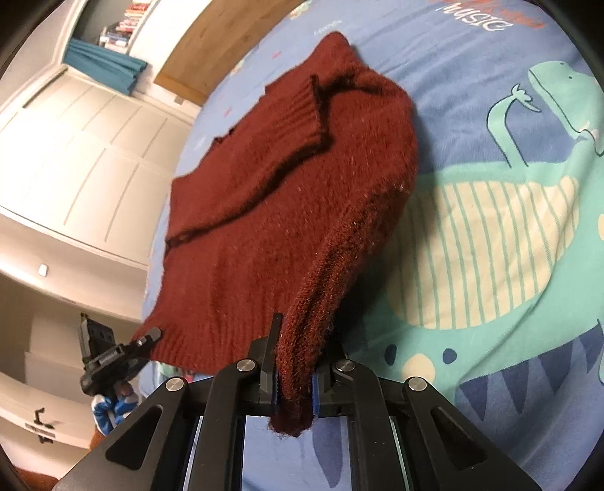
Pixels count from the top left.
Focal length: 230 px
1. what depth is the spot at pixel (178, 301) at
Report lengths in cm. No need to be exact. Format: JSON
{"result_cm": 33}
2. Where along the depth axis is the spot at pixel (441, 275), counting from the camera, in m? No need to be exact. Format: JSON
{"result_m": 0.11}
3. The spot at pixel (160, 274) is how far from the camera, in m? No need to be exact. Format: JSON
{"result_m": 0.58}
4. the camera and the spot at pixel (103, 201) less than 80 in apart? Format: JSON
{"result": true}
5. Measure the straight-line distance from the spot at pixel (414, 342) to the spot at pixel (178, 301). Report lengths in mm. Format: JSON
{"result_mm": 341}
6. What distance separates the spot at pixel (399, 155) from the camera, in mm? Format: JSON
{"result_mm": 110}
